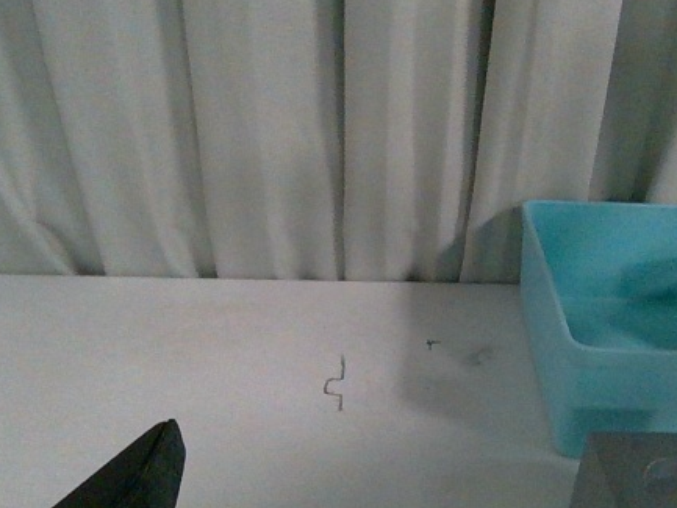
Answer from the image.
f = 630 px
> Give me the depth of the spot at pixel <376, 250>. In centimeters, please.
63.6 cm.
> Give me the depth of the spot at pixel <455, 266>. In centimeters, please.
64.1 cm.
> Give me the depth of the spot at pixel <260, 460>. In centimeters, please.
44.3 cm.
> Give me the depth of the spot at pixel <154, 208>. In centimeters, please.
61.9 cm.
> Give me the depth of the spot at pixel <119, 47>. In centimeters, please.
53.7 cm.
